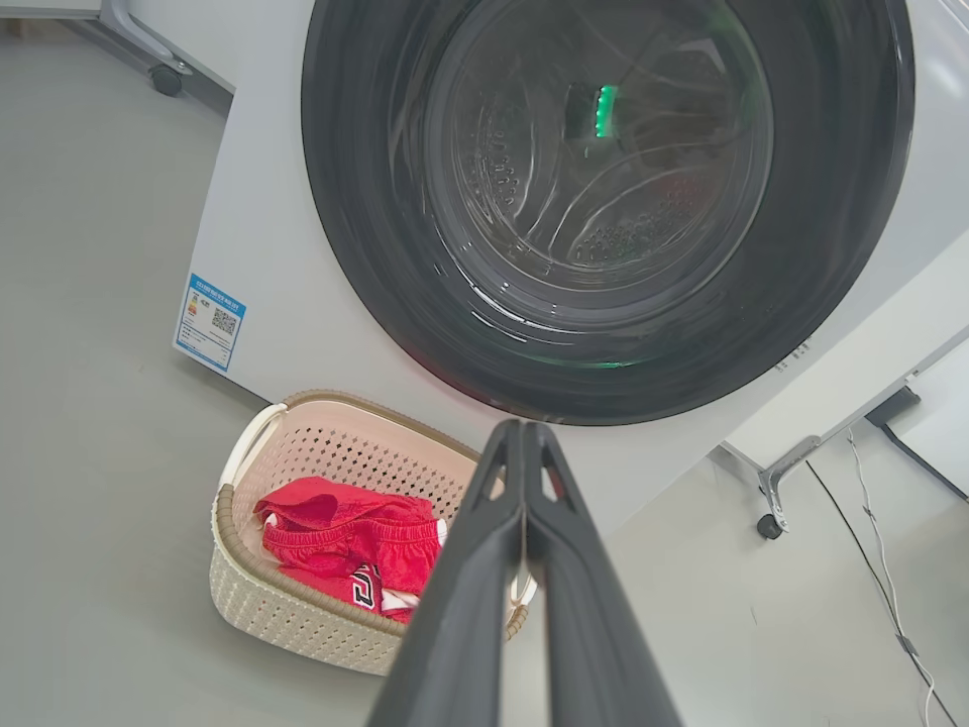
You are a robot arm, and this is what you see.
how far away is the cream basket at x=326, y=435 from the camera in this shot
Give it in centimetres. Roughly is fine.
51
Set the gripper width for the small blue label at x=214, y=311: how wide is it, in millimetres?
65
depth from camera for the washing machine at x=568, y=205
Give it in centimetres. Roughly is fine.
46
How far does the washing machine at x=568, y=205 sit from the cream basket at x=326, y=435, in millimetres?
338
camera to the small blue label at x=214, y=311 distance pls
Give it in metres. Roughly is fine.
0.53
